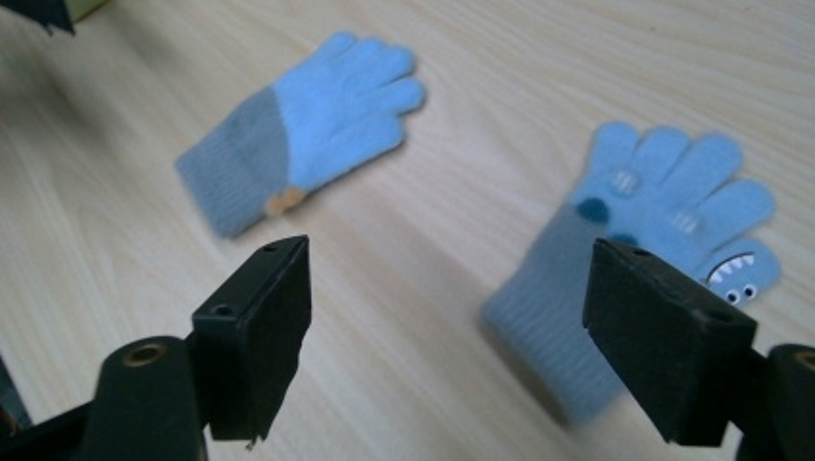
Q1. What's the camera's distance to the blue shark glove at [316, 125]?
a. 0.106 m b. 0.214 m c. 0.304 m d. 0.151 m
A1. b

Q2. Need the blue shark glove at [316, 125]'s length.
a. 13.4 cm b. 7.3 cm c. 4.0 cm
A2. a

